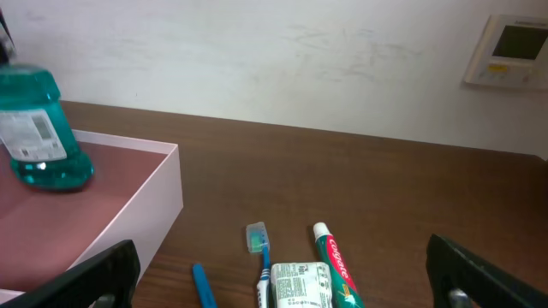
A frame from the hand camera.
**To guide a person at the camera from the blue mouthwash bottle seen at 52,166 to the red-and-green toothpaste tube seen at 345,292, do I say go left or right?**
right

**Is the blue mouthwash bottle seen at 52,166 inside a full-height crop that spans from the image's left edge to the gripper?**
yes

